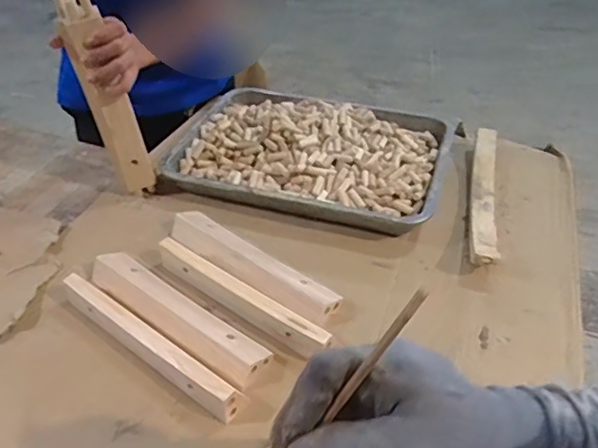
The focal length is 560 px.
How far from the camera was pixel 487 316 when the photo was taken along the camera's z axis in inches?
25.11

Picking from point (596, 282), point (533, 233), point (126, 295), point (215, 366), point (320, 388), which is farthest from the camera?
point (596, 282)

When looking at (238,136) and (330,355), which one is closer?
(330,355)

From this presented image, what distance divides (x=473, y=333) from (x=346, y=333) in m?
0.140

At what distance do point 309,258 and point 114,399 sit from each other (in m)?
0.279

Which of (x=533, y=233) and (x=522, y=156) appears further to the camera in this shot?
(x=522, y=156)

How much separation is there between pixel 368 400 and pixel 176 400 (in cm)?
34.0

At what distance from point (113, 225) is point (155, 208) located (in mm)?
63

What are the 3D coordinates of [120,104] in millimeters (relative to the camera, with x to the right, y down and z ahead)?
(-226, -151, 710)

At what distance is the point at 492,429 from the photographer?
26.7cm

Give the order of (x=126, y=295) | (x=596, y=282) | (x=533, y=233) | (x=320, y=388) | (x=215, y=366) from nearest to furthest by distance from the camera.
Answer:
(x=320, y=388), (x=215, y=366), (x=126, y=295), (x=533, y=233), (x=596, y=282)

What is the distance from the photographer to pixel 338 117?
86.4cm

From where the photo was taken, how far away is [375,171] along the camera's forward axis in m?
0.804

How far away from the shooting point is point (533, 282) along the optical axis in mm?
677

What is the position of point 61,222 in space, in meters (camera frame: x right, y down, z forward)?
(-0.321, -0.002, 0.759)

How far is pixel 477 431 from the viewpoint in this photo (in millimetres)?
265

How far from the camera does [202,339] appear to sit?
0.589 m

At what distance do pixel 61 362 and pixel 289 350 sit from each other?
9.51 inches

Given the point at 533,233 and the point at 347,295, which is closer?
the point at 347,295

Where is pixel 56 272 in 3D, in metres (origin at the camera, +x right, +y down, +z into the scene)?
(-0.297, 0.060, 0.688)

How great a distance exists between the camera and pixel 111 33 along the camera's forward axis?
637mm

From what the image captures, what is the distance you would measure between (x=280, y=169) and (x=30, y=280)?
1.142 ft

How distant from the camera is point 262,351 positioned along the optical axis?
591mm
